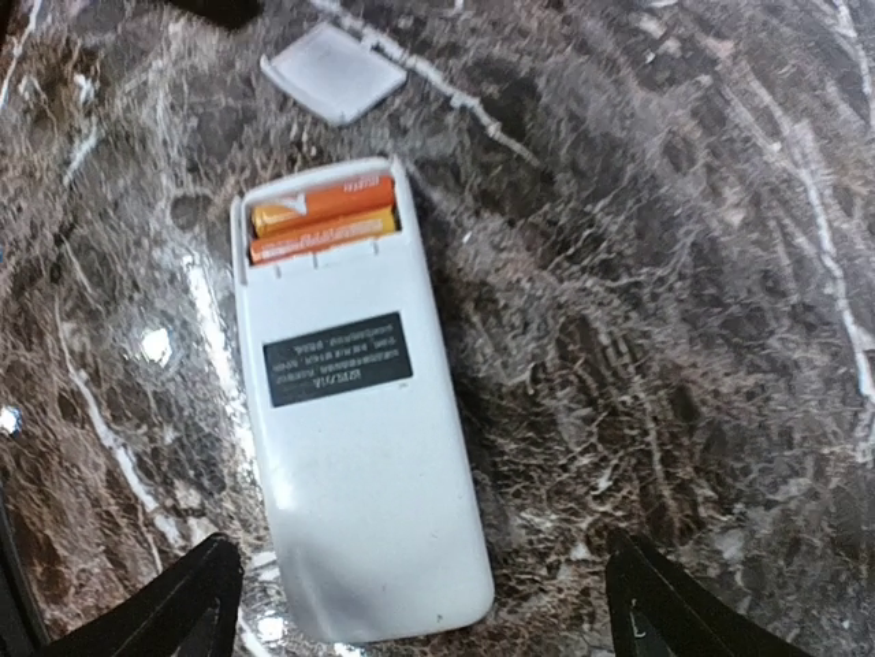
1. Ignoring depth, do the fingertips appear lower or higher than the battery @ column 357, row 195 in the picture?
Lower
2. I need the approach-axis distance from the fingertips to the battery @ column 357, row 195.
Approximately 0.071 m
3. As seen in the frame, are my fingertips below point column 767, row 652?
No
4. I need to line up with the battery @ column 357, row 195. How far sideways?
Left by 0.020 m
